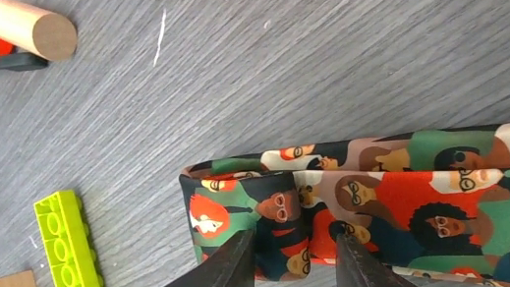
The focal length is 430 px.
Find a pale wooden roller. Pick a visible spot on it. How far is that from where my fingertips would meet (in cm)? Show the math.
Where the fingertips would meet: pixel (291, 242), depth ≈ 14.9 cm
Pale wooden roller: pixel (24, 25), depth ≈ 21.5 cm
Forward = object depth - fingertip depth = 21.5 - 14.9 = 6.6 cm
Right of the fingertips ≈ -13.8 cm
Down from the fingertips ≈ -10.3 cm
Distance = √(forward² + right² + down²) = √(6.6² + (-13.8)² + (-10.3)²) = 18.4 cm
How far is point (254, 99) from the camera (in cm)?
17.1
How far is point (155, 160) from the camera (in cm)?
20.9
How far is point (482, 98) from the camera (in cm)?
12.5
